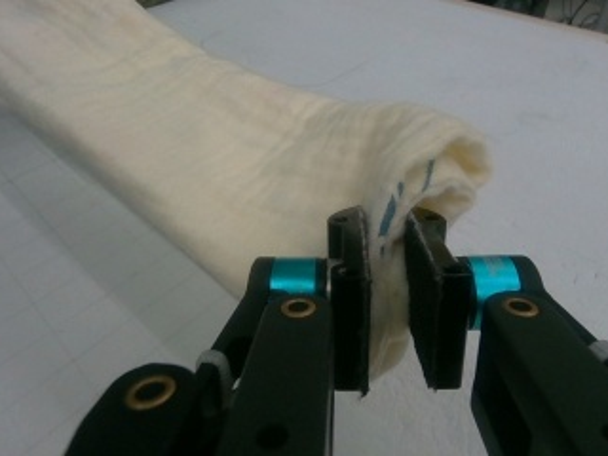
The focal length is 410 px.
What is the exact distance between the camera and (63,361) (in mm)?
166

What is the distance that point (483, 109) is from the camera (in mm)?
267

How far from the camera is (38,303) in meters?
0.19

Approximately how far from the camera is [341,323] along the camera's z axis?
63mm

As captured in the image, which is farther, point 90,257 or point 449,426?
point 90,257

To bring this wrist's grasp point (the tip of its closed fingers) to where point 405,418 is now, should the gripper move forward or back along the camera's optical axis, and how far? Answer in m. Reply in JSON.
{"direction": "forward", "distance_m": 0.027}

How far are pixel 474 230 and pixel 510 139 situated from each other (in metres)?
0.09

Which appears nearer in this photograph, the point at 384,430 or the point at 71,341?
the point at 384,430

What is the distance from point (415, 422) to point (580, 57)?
12.76 inches

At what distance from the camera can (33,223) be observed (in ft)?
0.73

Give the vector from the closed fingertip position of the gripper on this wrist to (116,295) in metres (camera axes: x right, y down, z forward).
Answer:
(-0.099, 0.023, 0.074)

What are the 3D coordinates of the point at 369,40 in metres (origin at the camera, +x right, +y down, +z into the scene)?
(0.058, -0.163, 0.355)

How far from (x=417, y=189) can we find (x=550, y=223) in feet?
0.46

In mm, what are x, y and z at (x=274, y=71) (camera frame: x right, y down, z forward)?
(-22, -122, 325)

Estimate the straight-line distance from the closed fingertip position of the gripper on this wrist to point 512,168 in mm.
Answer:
154

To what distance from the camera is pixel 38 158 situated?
10.32 inches

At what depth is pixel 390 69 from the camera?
1.033 feet

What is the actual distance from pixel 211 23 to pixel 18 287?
1.012 feet

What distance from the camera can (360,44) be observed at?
0.35 metres

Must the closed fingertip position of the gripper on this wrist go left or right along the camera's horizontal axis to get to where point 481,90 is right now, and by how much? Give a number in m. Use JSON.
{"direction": "right", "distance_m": 0.109}

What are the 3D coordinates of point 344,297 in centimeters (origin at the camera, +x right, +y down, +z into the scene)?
(0.6, 1.0, 6.2)

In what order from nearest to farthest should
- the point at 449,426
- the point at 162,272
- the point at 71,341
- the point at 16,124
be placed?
the point at 449,426, the point at 71,341, the point at 162,272, the point at 16,124

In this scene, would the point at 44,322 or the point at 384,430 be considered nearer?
the point at 384,430

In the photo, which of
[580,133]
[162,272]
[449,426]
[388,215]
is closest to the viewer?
[388,215]

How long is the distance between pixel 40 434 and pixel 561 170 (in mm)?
265

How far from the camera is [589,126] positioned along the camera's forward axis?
24.6 cm

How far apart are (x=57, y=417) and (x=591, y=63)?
1.304 ft
